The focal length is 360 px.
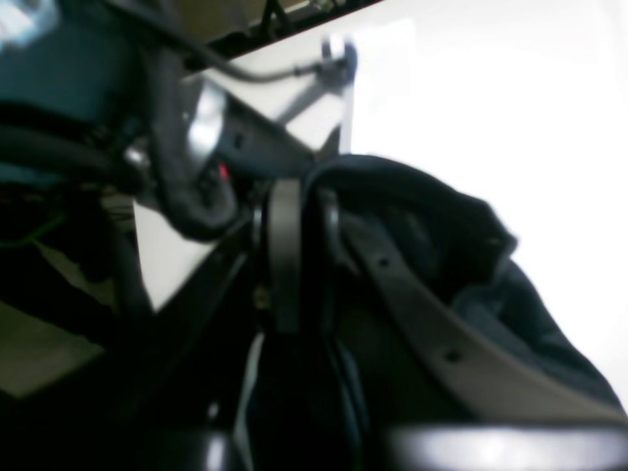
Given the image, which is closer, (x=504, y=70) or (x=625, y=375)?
(x=625, y=375)

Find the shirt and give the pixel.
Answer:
(460, 262)

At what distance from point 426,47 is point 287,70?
0.154 meters

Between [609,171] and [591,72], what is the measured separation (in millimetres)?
119

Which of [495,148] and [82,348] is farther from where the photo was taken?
[82,348]

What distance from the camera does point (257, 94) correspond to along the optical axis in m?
0.395

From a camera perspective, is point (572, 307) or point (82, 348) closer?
point (572, 307)

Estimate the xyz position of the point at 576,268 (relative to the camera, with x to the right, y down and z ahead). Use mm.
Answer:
(186, 23, 259)

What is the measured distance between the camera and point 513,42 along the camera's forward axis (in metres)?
0.379

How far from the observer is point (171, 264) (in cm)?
32.6

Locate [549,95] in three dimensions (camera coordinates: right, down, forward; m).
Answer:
(0.219, -0.131, 0.338)

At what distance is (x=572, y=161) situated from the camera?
301 mm

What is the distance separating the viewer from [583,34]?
0.371m

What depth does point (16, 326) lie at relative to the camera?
3.949 feet

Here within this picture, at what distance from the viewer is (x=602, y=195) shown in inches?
11.14

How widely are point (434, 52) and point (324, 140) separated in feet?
0.533

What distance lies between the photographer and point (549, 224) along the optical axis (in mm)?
277

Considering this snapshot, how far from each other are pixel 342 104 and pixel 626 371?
1.019 ft
